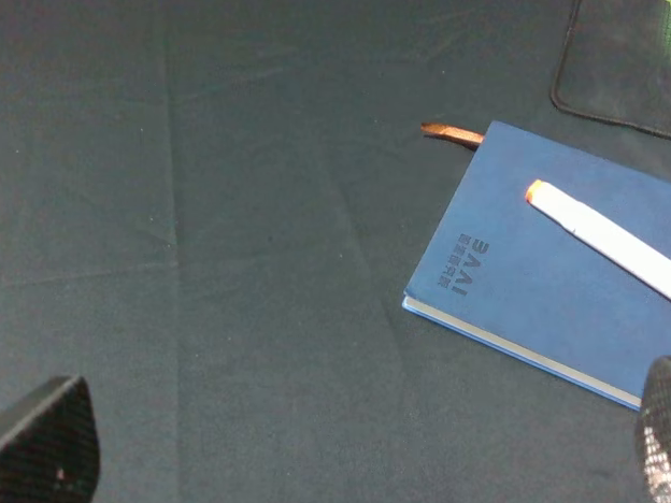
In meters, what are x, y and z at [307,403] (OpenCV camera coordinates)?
(-0.016, 0.084, 0.360)

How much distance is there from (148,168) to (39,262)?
0.307 ft

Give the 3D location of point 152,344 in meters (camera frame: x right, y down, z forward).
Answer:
(-0.106, 0.054, 0.379)

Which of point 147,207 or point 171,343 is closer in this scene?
point 171,343

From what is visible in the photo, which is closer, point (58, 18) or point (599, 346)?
point (599, 346)

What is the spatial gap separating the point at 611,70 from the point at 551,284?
211 millimetres

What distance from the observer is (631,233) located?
397 mm

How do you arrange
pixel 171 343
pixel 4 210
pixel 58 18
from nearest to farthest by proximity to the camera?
pixel 171 343 < pixel 4 210 < pixel 58 18

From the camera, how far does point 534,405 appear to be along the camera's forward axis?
0.359 metres

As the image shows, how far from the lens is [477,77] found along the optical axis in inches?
19.36

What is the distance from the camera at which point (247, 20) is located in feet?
1.728

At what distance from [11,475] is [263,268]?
1.048 feet

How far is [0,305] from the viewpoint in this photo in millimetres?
393

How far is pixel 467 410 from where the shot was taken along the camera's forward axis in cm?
35.8

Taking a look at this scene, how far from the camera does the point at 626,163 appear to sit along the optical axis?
44.7 centimetres

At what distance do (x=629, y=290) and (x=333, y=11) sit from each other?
317 millimetres

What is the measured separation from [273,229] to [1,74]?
0.825 ft

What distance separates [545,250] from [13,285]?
321mm

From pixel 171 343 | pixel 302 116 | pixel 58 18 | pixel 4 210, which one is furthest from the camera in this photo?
pixel 58 18

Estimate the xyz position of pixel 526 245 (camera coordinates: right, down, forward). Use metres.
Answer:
(0.115, -0.004, 0.392)

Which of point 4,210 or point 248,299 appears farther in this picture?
point 4,210

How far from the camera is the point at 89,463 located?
91 millimetres

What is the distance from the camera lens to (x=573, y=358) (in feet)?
1.171
